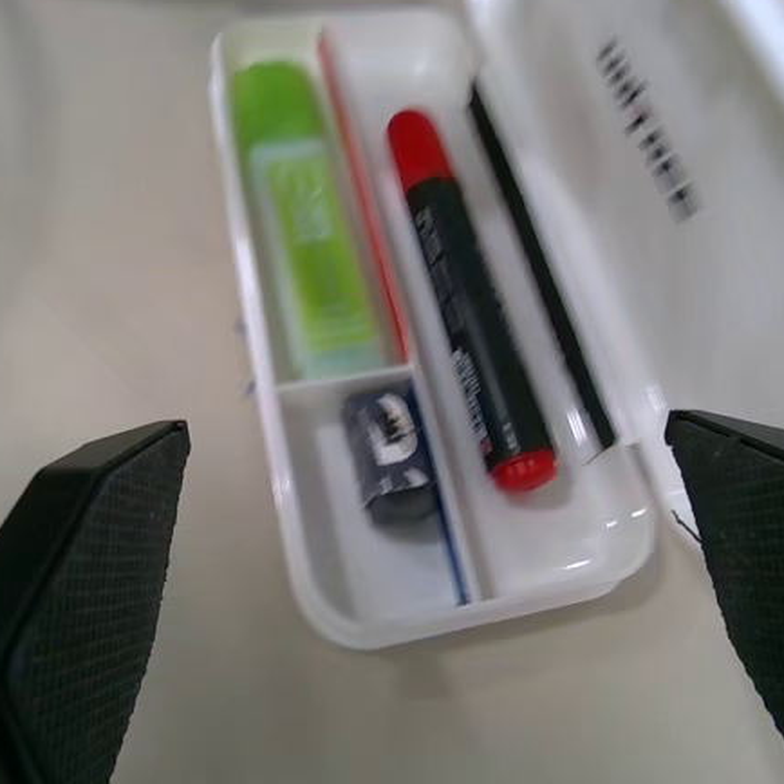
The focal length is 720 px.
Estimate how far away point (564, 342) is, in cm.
19.2
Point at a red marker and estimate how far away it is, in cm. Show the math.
Location: (506, 416)
Endpoints: (441, 310), (496, 290)
Size in pixels = sqrt((496 - 441)**2 + (310 - 290)**2) = 59 px
Real size ~ 1.5 cm
Distance = focal length * real size / size in pixels = 720 * 1.5 / 59 = 18.3 cm
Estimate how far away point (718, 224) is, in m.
0.14
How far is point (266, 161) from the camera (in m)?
0.21
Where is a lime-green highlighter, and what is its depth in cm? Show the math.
Location: (333, 333)
Endpoints: (260, 230), (344, 209)
Size in pixels = sqrt((344 - 260)**2 + (230 - 209)**2) = 87 px
Real size ~ 2.4 cm
Distance = focal length * real size / size in pixels = 720 * 2.4 / 87 = 19.9 cm
